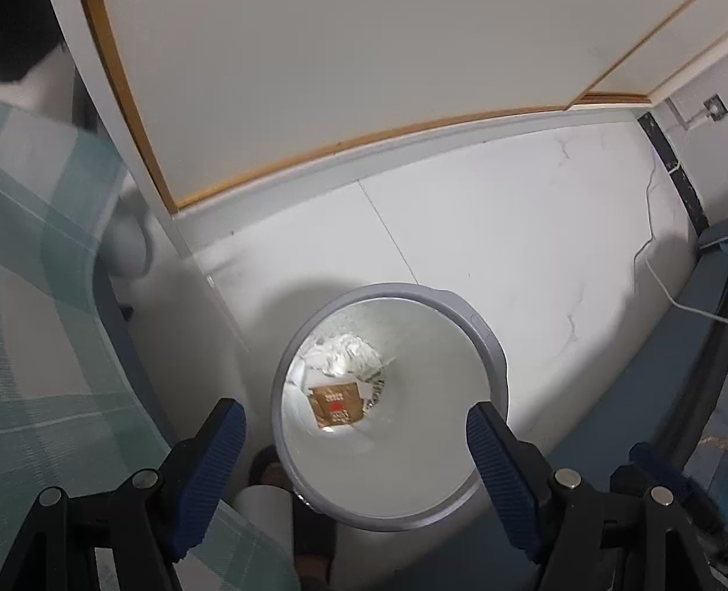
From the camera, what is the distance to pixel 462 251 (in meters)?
0.59

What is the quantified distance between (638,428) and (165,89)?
0.68m

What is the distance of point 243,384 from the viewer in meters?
0.46

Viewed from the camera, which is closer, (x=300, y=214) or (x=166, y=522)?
(x=166, y=522)

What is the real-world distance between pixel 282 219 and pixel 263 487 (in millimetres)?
374

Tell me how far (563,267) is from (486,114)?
337 mm

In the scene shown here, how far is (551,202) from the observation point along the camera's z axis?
0.68m

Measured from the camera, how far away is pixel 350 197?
561 mm

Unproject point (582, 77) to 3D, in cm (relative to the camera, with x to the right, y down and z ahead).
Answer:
(41.3, -41.6, 49.5)

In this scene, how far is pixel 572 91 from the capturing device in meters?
0.55

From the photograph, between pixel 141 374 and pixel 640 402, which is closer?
pixel 141 374

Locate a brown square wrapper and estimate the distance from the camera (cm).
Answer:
(335, 407), 43.7 cm

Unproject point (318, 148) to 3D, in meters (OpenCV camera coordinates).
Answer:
(-0.055, -0.183, 0.418)

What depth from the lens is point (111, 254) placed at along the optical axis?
0.32m

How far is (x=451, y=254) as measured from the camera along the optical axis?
0.58 meters

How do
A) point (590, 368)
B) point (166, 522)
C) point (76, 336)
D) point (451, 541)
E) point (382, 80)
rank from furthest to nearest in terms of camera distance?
point (590, 368) → point (451, 541) → point (382, 80) → point (76, 336) → point (166, 522)

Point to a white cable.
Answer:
[706,315]

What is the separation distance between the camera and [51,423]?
0.359 feet

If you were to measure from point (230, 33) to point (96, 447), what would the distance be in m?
0.27
